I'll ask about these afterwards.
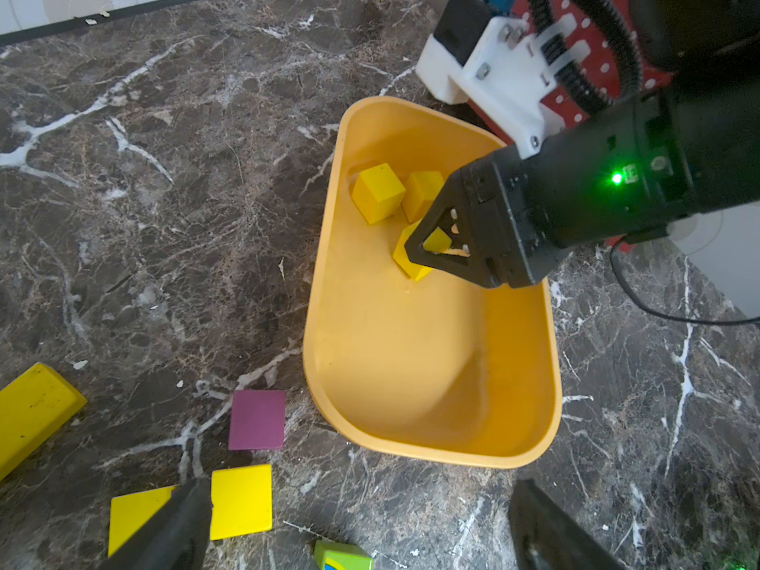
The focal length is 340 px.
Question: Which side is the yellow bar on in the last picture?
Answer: Left.

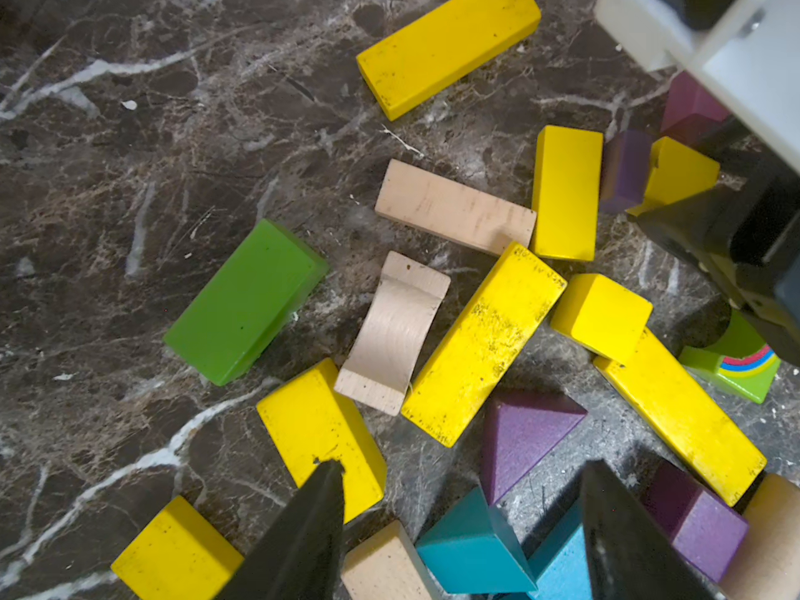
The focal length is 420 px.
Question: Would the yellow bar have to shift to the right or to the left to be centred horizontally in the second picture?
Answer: Left.

